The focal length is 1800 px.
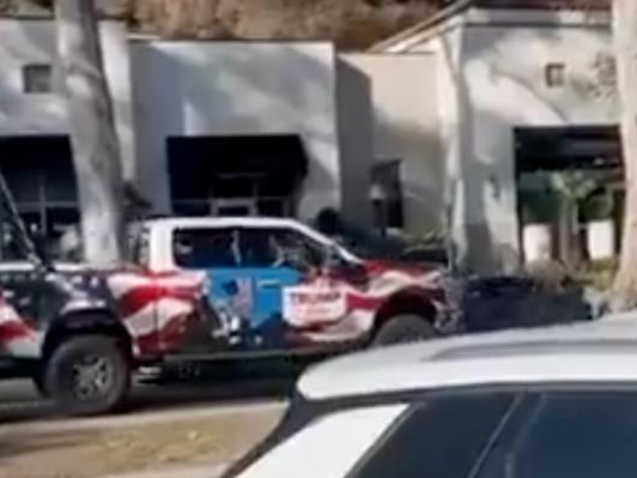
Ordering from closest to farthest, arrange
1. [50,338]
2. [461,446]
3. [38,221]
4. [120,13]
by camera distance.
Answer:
[461,446]
[50,338]
[38,221]
[120,13]

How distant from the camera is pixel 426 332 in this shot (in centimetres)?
1848

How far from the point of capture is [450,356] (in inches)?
162

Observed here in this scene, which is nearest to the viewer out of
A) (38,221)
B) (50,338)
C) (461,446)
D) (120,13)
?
(461,446)

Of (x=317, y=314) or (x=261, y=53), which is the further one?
(x=261, y=53)

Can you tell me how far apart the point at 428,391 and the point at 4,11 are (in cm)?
3877

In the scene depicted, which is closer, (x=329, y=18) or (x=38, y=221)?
(x=38, y=221)

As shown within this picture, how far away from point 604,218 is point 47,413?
2236cm

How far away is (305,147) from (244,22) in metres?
7.64

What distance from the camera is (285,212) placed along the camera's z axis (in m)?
37.7

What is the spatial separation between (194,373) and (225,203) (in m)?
17.0

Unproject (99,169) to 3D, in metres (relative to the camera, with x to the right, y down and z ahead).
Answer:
(-2.57, -0.82, 21.27)

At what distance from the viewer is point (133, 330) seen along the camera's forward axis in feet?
57.5

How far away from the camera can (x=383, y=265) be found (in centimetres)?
1900

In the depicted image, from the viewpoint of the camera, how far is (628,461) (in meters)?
3.65

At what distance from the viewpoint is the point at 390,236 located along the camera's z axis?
3737cm

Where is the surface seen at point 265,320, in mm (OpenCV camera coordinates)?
(-535, 818, 18129)

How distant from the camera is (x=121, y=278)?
17.5 meters

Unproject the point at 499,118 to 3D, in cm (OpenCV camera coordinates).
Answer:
(387, -258, 3847)

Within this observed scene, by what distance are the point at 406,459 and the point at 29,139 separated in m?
31.3

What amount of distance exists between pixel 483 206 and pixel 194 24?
938 centimetres

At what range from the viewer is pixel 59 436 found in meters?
15.8

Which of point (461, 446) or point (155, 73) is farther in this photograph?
point (155, 73)
